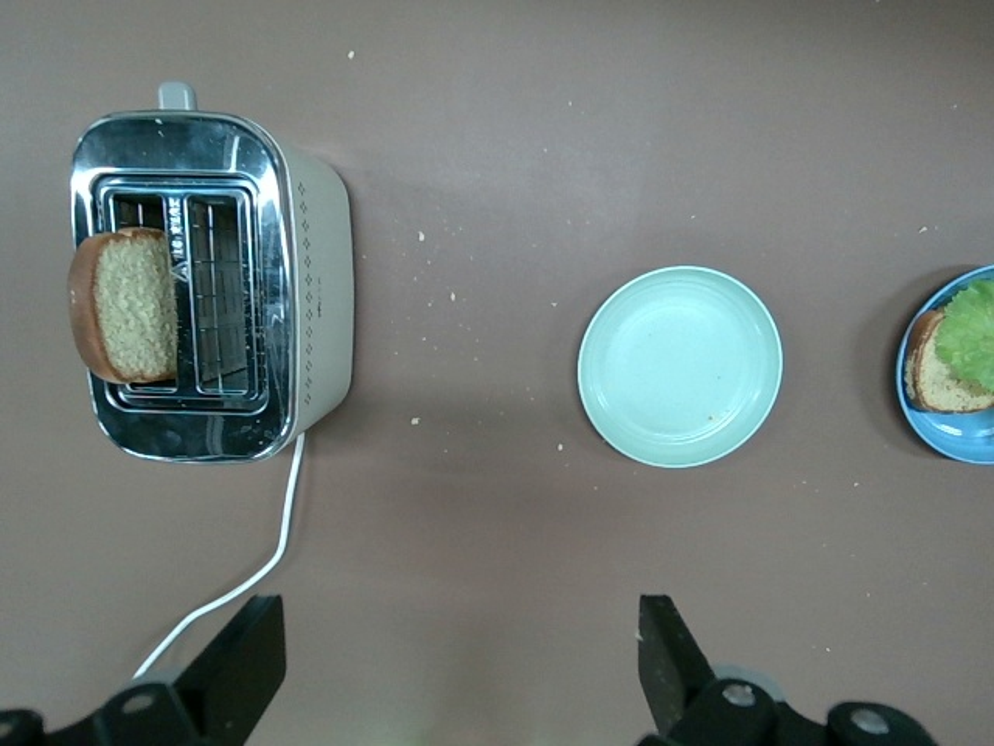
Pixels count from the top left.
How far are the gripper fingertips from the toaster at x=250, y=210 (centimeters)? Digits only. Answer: 34
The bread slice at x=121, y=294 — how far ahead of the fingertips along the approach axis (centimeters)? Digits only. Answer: 24
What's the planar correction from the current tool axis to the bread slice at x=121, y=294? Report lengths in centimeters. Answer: 24 left / 10 up
